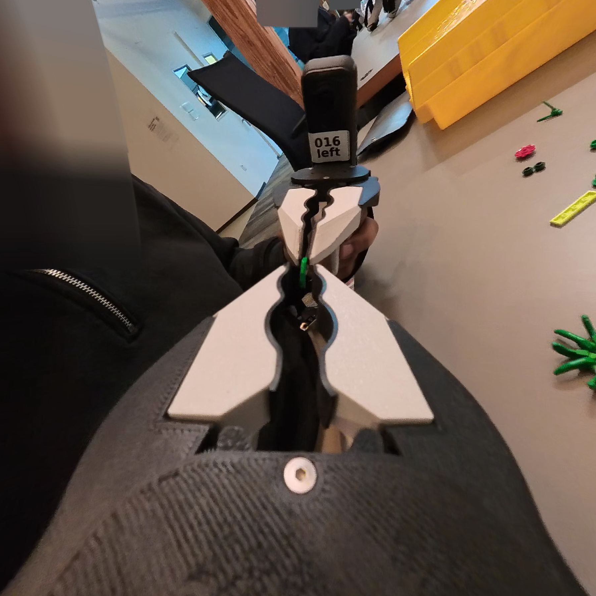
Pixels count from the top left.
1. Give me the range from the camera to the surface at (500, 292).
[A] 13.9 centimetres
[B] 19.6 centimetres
B
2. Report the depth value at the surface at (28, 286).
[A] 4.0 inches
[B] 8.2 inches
B
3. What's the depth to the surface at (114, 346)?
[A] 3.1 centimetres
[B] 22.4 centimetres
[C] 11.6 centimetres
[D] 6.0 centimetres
B
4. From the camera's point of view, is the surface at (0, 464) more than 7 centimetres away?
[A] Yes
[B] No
A
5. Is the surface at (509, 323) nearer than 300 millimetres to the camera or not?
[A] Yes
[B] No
A
